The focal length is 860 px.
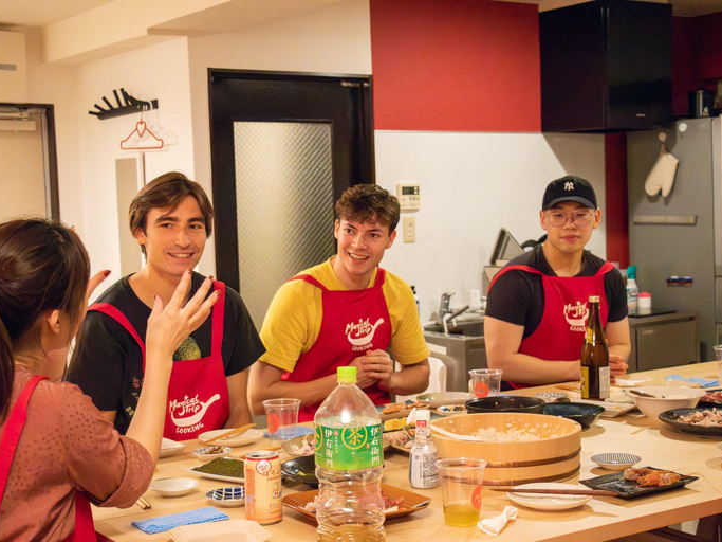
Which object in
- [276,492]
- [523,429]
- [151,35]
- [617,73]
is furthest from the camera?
[617,73]

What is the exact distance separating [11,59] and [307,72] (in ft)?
5.97

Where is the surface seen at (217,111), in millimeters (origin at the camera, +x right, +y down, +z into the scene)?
(-732, -810, 4406)

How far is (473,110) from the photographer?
207 inches

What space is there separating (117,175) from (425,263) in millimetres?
1868

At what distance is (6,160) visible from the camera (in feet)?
17.4

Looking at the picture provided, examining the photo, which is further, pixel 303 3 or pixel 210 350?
pixel 303 3

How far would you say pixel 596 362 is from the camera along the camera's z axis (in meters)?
2.83

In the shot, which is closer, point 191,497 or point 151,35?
point 191,497

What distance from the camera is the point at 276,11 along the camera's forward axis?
12.9 ft

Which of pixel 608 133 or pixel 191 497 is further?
pixel 608 133

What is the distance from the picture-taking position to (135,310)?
2568mm

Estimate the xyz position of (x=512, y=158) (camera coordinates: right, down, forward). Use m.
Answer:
(0.95, -0.71, 5.42)

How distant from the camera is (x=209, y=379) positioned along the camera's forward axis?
8.74 feet

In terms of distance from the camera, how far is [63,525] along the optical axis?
1.55m

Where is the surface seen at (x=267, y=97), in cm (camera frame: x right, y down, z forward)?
(-49, -91, 456)

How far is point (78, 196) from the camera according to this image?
546 centimetres

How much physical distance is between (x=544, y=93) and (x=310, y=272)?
3.01 meters

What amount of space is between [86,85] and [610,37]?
3.19 m

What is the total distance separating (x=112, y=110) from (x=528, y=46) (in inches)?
102

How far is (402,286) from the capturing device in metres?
3.28

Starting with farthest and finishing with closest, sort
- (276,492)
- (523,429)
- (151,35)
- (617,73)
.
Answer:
(617,73)
(151,35)
(523,429)
(276,492)

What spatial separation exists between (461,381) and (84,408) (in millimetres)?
3184
